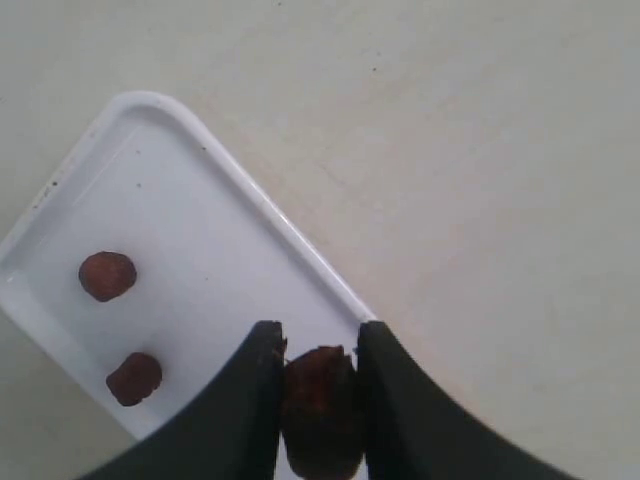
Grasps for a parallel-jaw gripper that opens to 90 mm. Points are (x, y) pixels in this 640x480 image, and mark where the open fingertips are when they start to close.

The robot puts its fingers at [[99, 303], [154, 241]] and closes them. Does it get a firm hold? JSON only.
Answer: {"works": true}

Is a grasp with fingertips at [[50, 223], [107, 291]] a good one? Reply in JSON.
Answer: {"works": false, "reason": "slips"}

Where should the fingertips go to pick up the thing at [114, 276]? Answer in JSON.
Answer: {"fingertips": [[87, 232], [146, 300]]}

